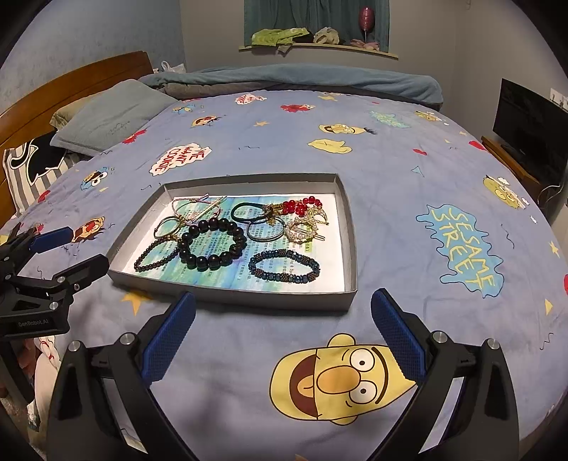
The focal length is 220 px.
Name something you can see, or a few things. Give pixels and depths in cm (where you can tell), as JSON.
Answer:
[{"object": "blue bead bracelet", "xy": [284, 271]}, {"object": "folded blanket", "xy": [302, 81], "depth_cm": 96.4}, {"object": "large black bead bracelet", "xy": [213, 248]}, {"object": "pearl clip", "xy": [305, 227], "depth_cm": 27.3}, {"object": "blue cartoon-print bedspread", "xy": [426, 177], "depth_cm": 34.7}, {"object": "shallow grey box lid", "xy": [350, 248], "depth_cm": 20.8}]

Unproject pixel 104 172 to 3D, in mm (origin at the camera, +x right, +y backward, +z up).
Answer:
(-535, -482, 182)

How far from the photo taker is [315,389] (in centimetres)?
14.9

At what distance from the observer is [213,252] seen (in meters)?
0.26

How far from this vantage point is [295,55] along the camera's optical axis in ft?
5.46

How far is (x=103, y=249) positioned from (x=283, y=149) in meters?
0.41

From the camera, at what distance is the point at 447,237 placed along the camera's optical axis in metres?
0.24

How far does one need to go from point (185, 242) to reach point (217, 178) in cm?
11.7

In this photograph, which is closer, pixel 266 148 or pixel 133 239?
pixel 133 239

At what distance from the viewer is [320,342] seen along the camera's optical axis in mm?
174

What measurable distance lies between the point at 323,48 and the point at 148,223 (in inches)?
90.70

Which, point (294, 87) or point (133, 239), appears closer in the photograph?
point (133, 239)

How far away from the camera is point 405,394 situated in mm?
129

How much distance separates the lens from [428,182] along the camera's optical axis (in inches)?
13.20

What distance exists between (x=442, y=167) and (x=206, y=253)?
19.73 inches

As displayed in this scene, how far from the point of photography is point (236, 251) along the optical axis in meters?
0.25

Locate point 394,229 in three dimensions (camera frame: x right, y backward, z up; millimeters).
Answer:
(149, -260, 5)

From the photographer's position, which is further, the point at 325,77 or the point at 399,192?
the point at 325,77
